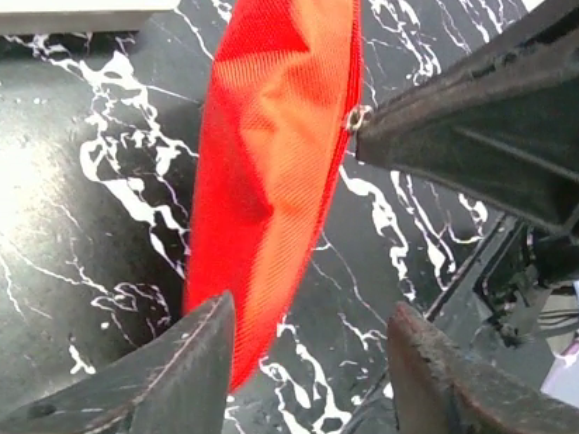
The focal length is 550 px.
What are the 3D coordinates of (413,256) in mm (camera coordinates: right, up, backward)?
(92, -29, -402)

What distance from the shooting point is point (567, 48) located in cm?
15.8

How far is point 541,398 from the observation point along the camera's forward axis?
0.081 m

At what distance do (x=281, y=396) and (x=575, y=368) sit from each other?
13.34 inches

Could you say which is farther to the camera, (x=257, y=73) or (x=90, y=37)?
(x=90, y=37)

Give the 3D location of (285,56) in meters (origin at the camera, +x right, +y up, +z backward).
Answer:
(-0.001, 0.052, -0.183)

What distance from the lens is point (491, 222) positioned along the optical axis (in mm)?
473

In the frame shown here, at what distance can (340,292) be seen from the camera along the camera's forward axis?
35.2cm

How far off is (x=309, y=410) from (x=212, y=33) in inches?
9.18

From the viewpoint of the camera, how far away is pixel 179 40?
0.326 metres

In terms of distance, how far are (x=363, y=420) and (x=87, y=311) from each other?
18.2 cm

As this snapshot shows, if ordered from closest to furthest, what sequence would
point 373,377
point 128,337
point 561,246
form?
point 128,337 < point 373,377 < point 561,246

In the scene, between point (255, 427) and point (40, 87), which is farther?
point (255, 427)

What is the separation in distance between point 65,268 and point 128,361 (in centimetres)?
17.4

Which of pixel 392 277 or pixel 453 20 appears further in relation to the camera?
pixel 453 20

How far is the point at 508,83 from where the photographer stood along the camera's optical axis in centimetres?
16.8

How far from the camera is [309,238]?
0.607 ft

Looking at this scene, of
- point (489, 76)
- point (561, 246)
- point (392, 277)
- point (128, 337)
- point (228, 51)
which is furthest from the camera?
point (561, 246)

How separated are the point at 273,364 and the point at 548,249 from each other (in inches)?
11.15

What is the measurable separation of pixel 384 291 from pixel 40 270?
21.8cm

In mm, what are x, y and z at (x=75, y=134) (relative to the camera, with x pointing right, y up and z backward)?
(-105, 40, -276)

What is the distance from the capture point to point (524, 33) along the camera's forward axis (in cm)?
17.6

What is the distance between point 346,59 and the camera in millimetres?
191
